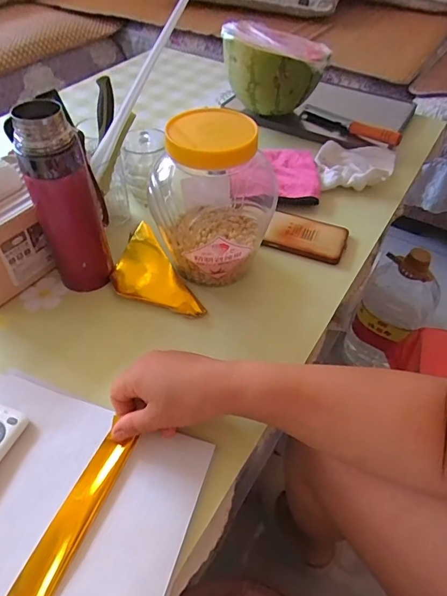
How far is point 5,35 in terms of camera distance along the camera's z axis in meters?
1.363

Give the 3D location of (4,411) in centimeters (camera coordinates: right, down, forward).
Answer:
(-21.2, 11.0, 39.5)

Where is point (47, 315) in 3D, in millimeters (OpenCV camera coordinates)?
(-214, 21, 495)

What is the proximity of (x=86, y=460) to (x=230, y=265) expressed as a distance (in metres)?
0.257

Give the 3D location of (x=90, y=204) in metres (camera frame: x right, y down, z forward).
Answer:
(-0.149, -0.105, 0.458)

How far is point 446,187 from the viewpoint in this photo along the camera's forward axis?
3.626 ft

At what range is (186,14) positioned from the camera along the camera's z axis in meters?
1.830

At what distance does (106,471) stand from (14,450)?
3.56 inches

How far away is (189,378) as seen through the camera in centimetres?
34.2

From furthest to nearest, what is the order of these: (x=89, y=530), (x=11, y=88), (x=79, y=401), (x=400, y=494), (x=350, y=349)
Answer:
(x=11, y=88) > (x=350, y=349) > (x=79, y=401) > (x=400, y=494) > (x=89, y=530)

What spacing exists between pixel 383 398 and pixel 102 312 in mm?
329

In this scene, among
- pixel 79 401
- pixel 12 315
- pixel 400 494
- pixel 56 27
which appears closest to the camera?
pixel 400 494

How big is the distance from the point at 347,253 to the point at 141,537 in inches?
16.70

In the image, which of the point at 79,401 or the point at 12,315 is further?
the point at 12,315

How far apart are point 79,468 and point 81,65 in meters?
1.429

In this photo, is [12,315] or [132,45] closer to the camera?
[12,315]

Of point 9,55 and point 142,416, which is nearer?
point 142,416

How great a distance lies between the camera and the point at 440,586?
1.231 feet

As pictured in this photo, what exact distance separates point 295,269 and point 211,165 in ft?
0.684

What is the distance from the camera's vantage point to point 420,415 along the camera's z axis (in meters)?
0.336

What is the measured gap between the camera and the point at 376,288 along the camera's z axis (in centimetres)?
89.5

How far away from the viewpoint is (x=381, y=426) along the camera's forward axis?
336 millimetres

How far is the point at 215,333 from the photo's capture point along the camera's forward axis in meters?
0.489
